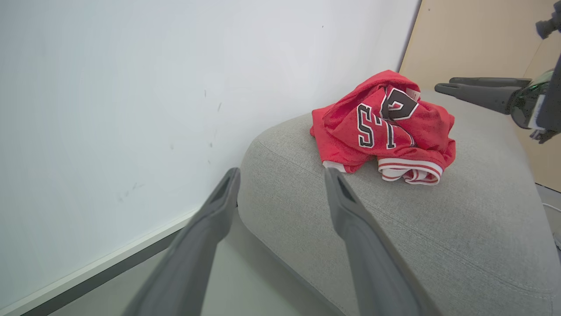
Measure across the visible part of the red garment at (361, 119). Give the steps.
True size ~ 22.5 cm
Endpoints: (314, 110), (449, 138)
Size in the image = sqrt((449 - 314)**2 + (138 - 110)**2) = 138 px
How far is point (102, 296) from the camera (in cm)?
42.5
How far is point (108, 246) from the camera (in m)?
0.438
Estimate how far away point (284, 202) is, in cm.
39.1
